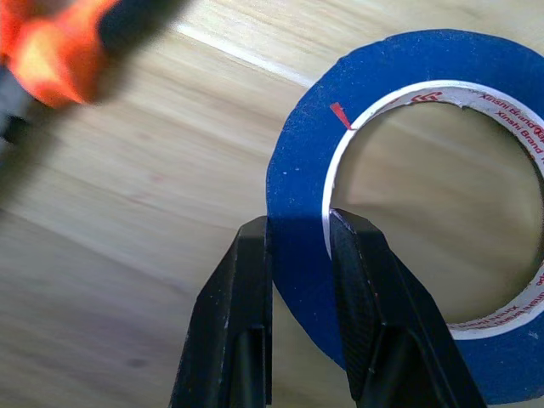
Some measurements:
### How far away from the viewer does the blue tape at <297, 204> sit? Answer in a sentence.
The range from the camera to the blue tape at <297, 204> is 10.0 centimeters.

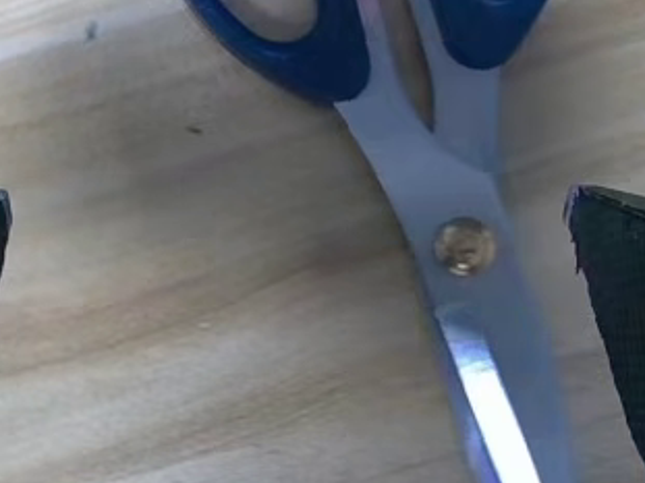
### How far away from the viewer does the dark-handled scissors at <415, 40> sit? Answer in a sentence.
The range from the camera to the dark-handled scissors at <415, 40> is 15.3 centimeters.

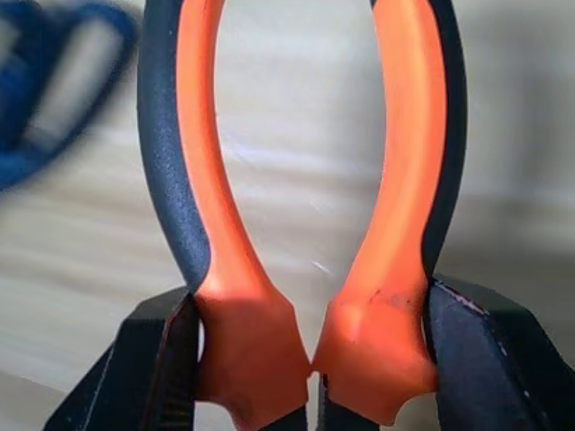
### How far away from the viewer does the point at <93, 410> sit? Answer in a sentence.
The range from the camera to the point at <93, 410> is 6.3 centimeters.

